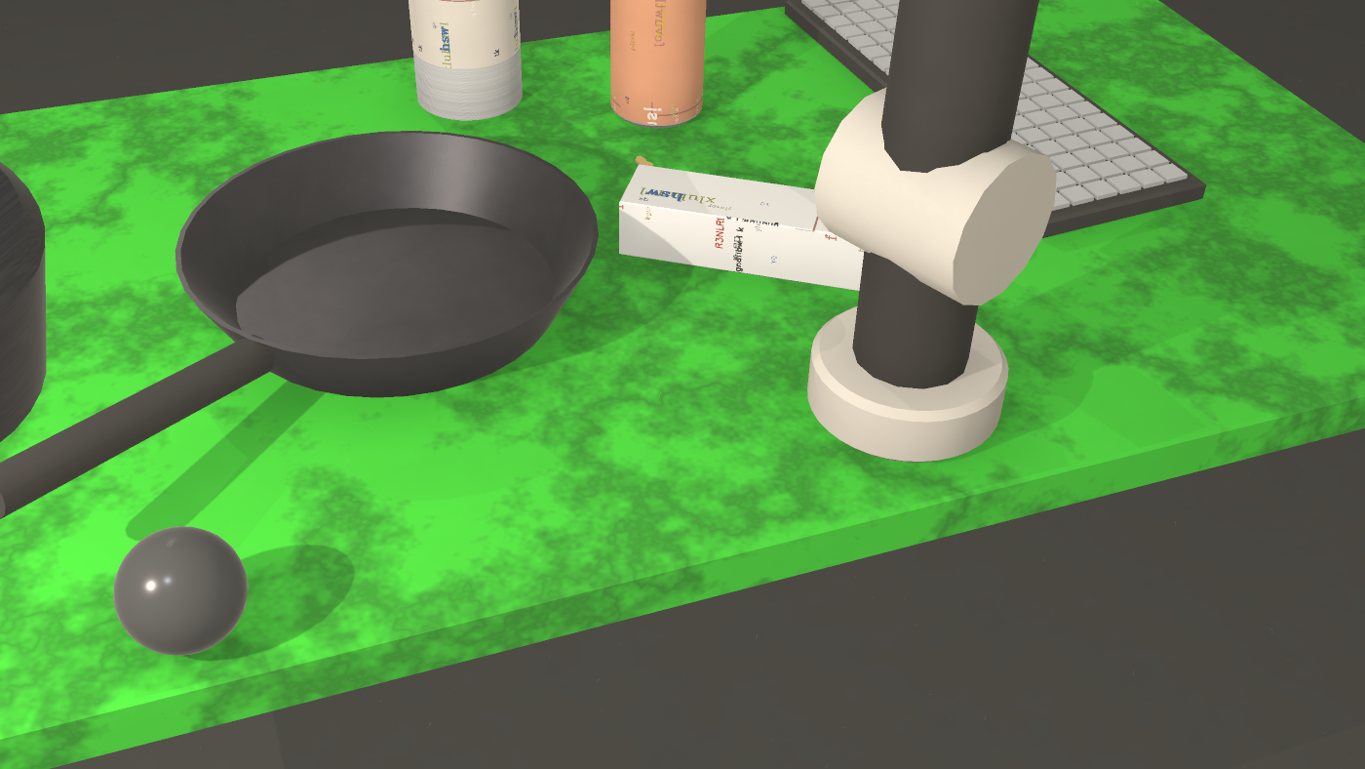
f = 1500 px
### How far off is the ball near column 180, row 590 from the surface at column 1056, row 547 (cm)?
Around 114.7 cm

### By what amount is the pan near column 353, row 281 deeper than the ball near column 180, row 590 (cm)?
Around 26.0 cm

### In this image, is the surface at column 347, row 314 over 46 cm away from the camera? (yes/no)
Yes

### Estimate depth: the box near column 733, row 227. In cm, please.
Around 90.7 cm

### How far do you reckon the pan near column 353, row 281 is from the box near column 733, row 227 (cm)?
Around 23.0 cm

